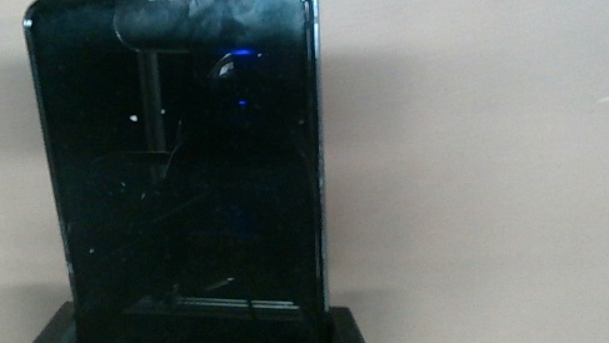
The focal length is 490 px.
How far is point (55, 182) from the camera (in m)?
0.126
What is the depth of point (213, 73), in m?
0.115
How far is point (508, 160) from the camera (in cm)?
15.7
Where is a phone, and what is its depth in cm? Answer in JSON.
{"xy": [178, 92], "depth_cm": 11.6}
